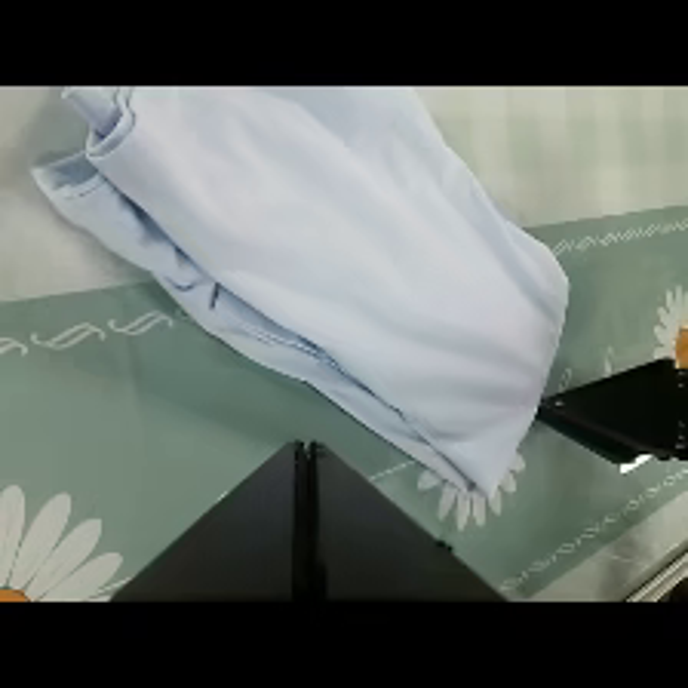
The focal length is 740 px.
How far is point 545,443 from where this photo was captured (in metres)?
0.536

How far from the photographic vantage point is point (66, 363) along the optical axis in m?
0.316

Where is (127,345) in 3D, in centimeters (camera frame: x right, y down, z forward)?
(-8.7, -0.5, 33.3)

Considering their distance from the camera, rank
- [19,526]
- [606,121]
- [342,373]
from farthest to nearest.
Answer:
1. [606,121]
2. [342,373]
3. [19,526]

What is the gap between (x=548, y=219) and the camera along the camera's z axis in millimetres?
543

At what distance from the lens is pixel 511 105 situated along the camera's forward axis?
51.5cm

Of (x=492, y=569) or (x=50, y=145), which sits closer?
(x=50, y=145)

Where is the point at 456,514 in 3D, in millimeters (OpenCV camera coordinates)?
(87, 102, 473)

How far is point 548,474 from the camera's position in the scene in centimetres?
53.9

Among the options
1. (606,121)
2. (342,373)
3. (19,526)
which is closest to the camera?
(19,526)

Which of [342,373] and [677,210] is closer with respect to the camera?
[342,373]

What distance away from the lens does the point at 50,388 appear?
311mm

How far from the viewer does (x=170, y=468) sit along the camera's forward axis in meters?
0.346

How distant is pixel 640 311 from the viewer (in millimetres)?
627

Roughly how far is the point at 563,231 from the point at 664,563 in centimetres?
31.7

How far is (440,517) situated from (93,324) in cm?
25.2

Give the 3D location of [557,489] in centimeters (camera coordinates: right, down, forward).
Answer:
(17.5, 9.9, 54.6)

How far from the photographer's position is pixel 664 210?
655mm

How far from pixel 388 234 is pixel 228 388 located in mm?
130

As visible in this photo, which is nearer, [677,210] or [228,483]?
[228,483]

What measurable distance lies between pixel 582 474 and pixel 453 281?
0.222 meters

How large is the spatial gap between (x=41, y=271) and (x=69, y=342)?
3.2cm

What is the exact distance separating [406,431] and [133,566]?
0.185m
